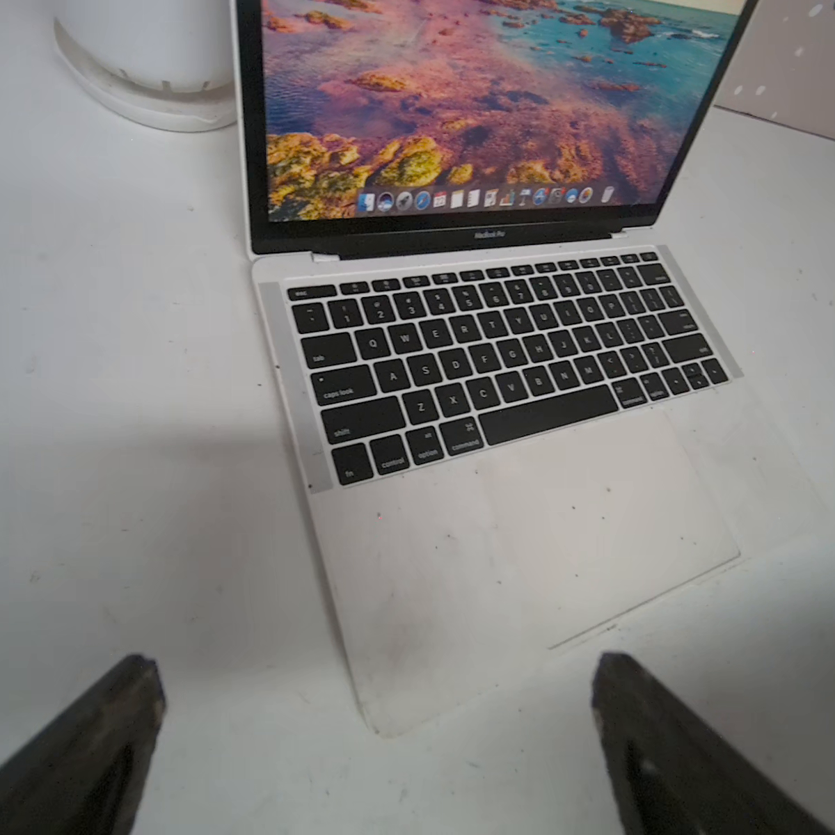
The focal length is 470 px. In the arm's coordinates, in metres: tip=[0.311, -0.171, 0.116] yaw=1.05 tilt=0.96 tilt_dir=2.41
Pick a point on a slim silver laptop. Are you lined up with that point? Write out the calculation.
Slim silver laptop: at (550, 521)
Where the gripper would land if lowered vertically: (304, 666)
Offset right in the picture ≈ 0.120 m
Offset up in the picture ≈ 0.061 m
Picture right, in the arm's axes = (cos(yaw), sin(yaw)) = (cos(1.05), sin(1.05)) = (0.498, 0.867)
Picture up, in the arm's axes = (-sin(yaw), cos(yaw)) = (-0.867, 0.498)
Move = offset right × picture right + offset up × picture up = 0.120 × (0.498, 0.867) + 0.061 × (-0.867, 0.498) = (0.007, 0.134) m
New position = tip + move = (0.311, -0.171) + (0.007, 0.134) = (0.318, -0.037) m
Distance to move = √(0.007² + 0.134²) = 0.134 m
Lined up (within 0.02 m)? 0.134 ≥ 0.02, so no
